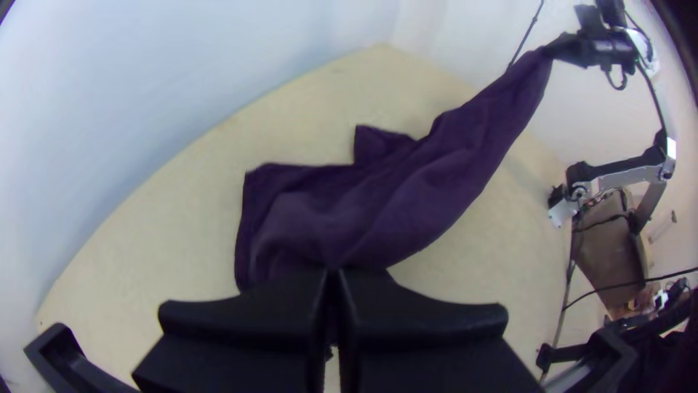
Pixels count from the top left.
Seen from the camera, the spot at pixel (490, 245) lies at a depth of 360 mm.
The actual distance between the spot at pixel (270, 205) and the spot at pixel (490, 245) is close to 359 mm.
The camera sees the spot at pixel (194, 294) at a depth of 272 mm.
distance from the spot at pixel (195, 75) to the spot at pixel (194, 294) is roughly 352 mm
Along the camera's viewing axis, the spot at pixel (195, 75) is 349 mm out.
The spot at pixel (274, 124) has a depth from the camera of 435 mm.
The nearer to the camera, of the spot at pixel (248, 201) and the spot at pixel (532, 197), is the spot at pixel (248, 201).
